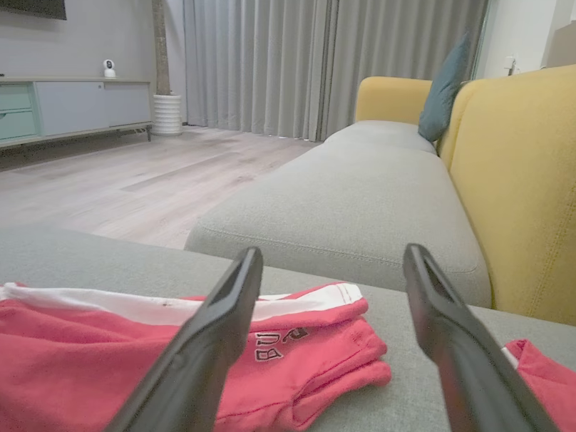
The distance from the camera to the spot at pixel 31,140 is 7.4 feet.
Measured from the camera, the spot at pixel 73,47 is 9.1 feet away.
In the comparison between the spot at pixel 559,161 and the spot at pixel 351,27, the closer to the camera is the spot at pixel 559,161.
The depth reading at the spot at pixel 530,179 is 1.7 feet.
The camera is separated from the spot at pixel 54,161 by 7.9 feet.
